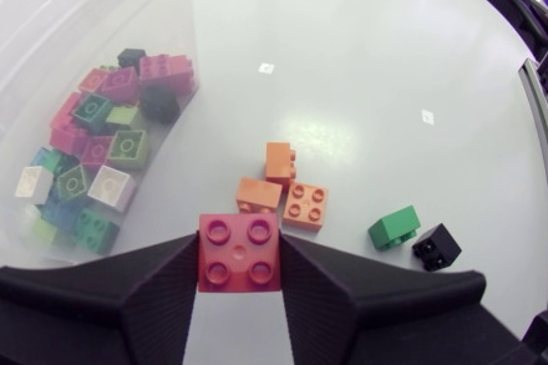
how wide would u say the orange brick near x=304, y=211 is 31 mm wide.
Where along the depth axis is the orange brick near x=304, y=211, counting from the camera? It's 210 mm away.
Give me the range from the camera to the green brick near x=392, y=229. It's 182 mm away.
